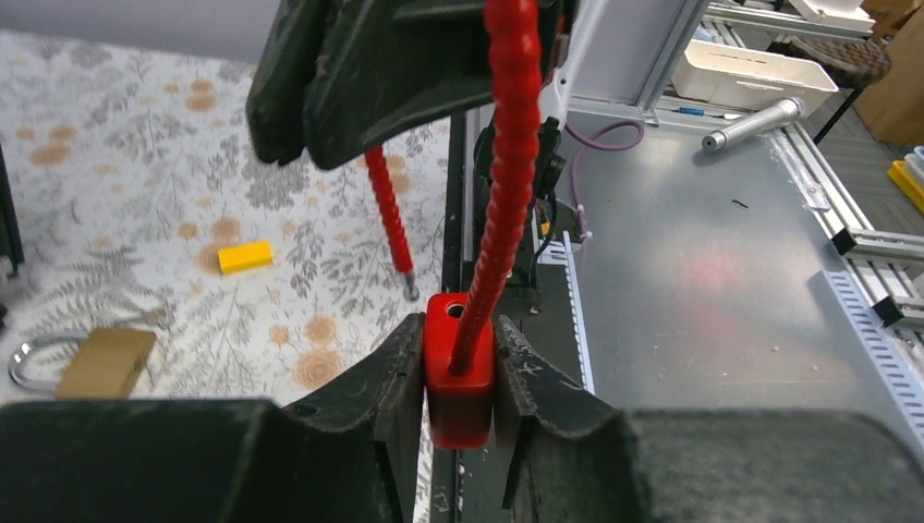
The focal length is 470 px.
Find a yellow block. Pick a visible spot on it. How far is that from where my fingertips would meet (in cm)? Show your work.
Where the fingertips would meet: at (457, 325), depth ≈ 14.9 cm
Yellow block: at (244, 256), depth ≈ 48.1 cm
Ahead = object depth − fingertip depth = 48.1 − 14.9 = 33.2 cm
Right of the fingertips ≈ -22.4 cm
Down from the fingertips ≈ -2.9 cm
Distance = √(ahead² + right² + down²) = √(33.2² + (-22.4)² + (-2.9)²) = 40.2 cm
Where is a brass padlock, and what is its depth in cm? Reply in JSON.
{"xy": [104, 360], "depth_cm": 39.2}
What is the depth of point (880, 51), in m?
1.343
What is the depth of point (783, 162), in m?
0.736
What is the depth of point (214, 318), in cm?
44.7
